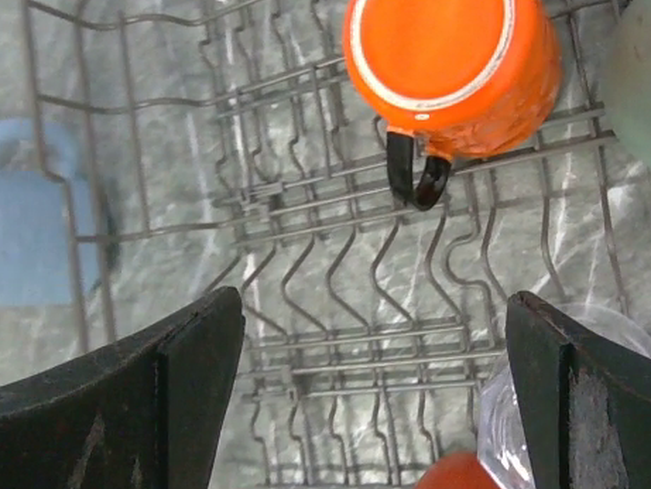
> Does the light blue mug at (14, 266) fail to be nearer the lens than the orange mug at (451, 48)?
yes
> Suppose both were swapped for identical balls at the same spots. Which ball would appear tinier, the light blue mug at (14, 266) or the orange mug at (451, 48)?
the light blue mug
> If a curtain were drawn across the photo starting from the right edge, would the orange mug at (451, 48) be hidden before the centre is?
yes
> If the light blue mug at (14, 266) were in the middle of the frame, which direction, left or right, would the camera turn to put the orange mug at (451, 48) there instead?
right
